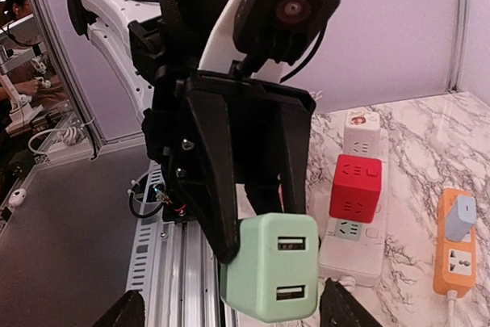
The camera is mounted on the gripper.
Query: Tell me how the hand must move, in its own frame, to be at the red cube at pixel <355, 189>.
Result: 149mm to the right, 68mm down, 190mm forward
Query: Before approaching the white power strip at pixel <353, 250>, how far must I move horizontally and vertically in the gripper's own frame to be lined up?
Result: 151mm to the right, 134mm down
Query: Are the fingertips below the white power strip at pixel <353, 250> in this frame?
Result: yes
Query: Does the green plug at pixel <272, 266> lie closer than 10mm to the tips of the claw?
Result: no
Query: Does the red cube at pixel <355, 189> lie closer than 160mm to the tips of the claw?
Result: no
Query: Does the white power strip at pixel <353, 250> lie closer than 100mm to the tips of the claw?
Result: no
